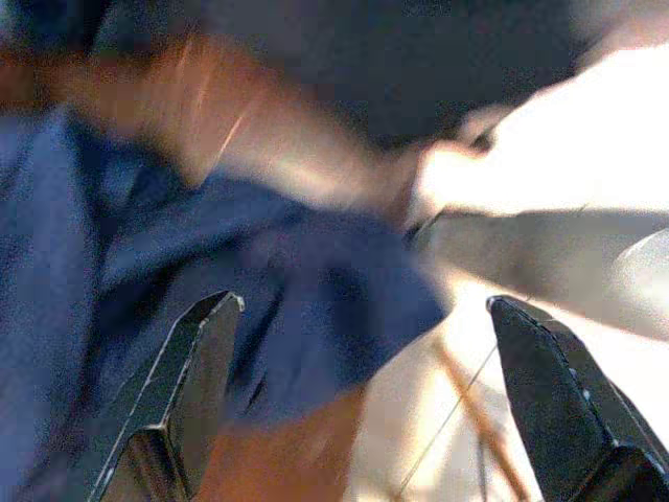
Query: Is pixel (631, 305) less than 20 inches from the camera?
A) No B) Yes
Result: B
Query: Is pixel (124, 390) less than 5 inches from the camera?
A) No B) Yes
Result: B
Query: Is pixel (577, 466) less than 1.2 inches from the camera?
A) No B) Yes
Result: A
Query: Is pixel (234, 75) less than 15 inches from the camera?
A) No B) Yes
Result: B
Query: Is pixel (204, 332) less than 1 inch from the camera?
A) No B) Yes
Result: A
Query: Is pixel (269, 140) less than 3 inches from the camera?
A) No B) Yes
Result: A
